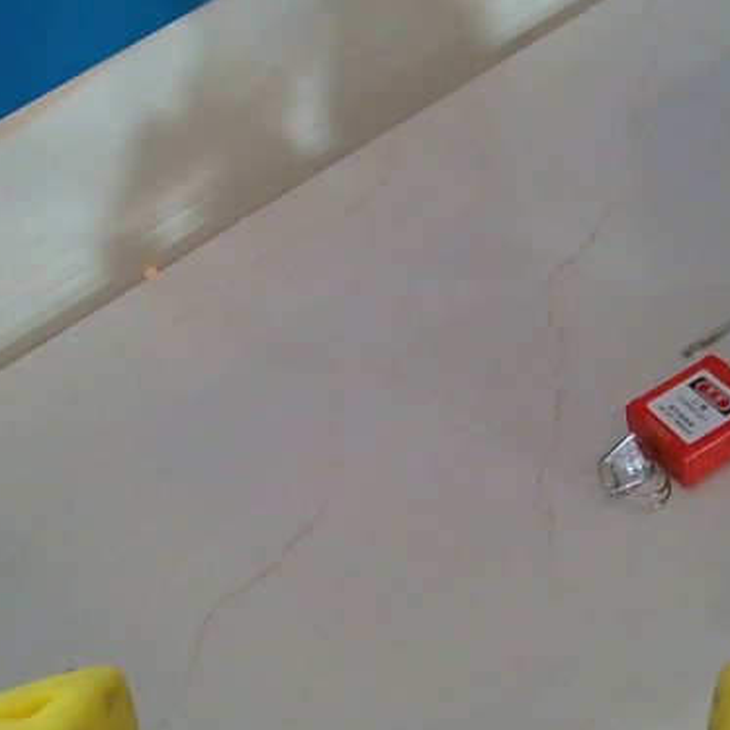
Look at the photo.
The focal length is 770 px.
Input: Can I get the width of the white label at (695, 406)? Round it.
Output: A grasp on the white label at (695, 406) requires a jaw opening of about 3 cm.
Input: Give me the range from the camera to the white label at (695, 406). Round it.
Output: From where the picture was taken, the white label at (695, 406) is about 31 cm away.
